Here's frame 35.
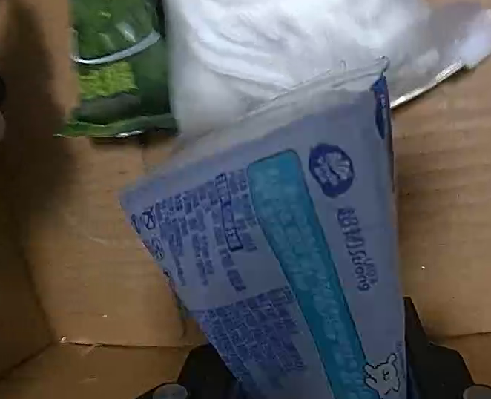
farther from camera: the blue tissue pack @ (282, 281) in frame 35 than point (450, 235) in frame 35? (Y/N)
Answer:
N
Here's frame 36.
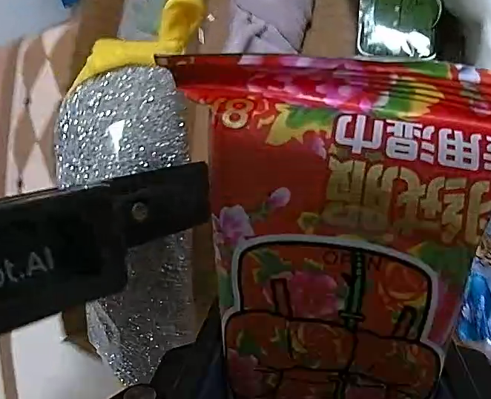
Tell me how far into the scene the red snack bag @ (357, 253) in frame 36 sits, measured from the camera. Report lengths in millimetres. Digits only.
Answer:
82
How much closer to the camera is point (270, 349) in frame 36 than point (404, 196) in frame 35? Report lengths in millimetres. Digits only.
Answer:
88
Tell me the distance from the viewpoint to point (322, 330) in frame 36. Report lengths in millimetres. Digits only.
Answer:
91
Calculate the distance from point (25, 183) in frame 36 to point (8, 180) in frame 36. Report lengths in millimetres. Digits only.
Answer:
36
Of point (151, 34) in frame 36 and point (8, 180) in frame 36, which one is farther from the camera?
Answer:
point (8, 180) in frame 36
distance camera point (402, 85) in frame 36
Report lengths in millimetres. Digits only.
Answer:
71
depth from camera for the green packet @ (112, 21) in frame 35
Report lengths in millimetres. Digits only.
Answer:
168
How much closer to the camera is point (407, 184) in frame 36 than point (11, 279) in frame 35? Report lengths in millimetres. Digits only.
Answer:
182
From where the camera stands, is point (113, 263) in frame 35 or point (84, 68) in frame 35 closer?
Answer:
point (84, 68) in frame 35
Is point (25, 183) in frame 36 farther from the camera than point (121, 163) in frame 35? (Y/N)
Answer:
Y
